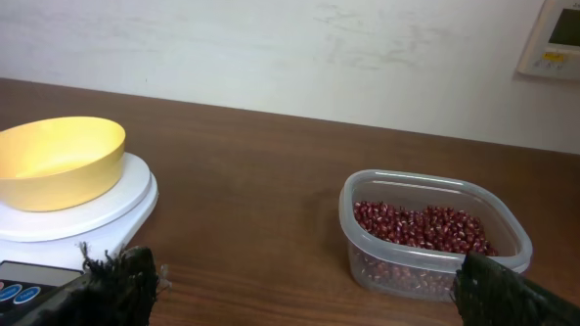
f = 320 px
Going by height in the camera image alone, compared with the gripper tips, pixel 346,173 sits higher.
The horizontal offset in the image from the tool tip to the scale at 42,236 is 229 mm to the left.
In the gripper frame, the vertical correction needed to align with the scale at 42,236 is 107 mm down.
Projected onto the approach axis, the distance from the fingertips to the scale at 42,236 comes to 139 mm.
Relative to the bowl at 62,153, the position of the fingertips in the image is lower.
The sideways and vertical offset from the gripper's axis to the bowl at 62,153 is 274 mm to the left and 76 mm down.
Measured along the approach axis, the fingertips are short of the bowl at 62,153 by 238 mm.
